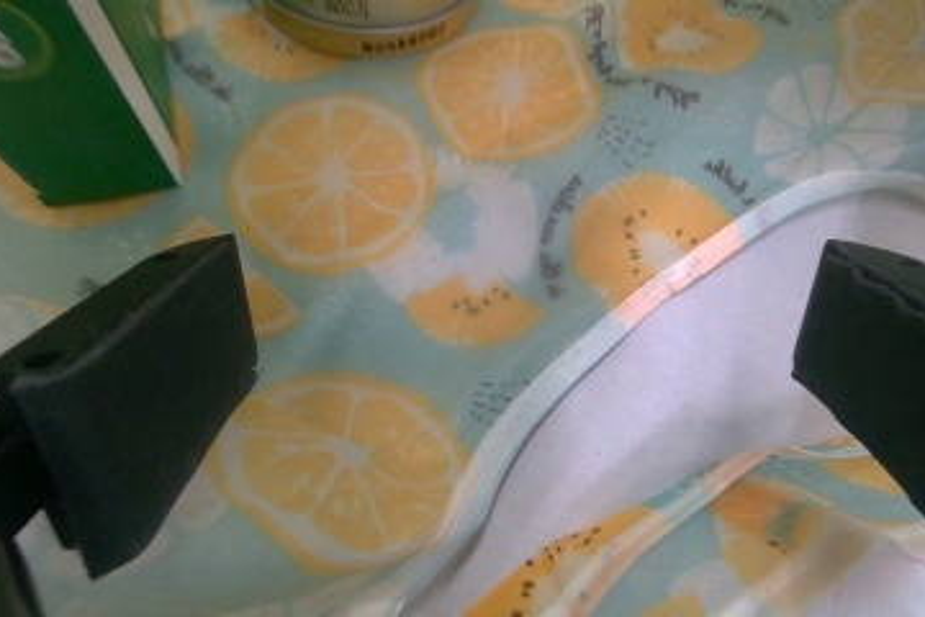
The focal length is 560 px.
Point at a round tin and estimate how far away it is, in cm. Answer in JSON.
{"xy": [386, 34], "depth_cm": 14.9}
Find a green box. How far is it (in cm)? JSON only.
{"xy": [55, 62], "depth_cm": 9.5}
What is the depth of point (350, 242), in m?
0.132
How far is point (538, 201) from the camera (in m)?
0.144
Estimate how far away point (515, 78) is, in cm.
15.6
